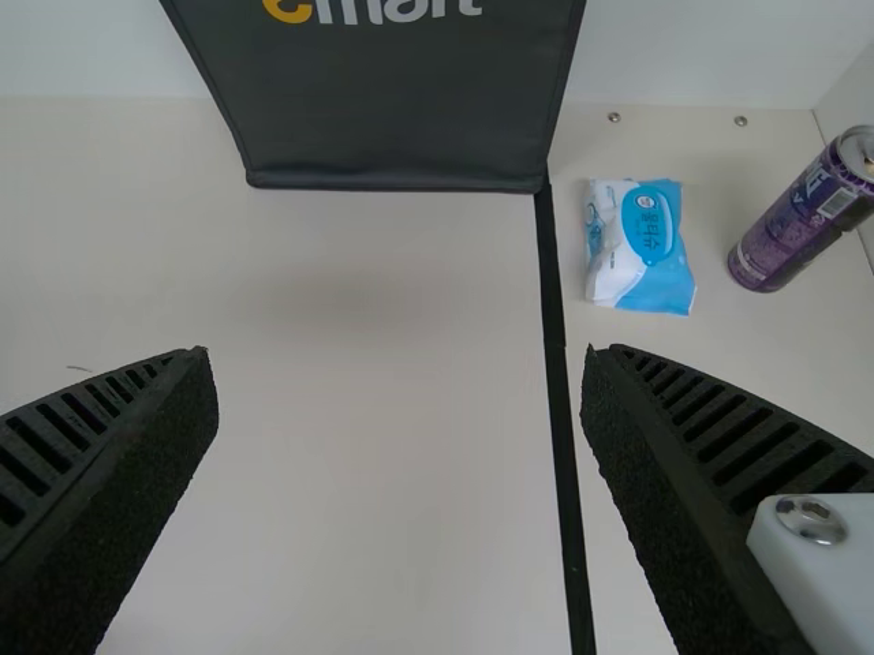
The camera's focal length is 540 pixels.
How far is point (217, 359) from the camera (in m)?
0.464
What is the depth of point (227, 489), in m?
0.418
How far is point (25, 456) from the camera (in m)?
0.075
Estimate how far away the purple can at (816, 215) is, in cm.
39.9
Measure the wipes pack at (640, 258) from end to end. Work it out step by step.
True size ≈ 11.6 cm
Edge pixels: (640, 183), (640, 310)
Size in pixels = 310 - 183 = 127 px
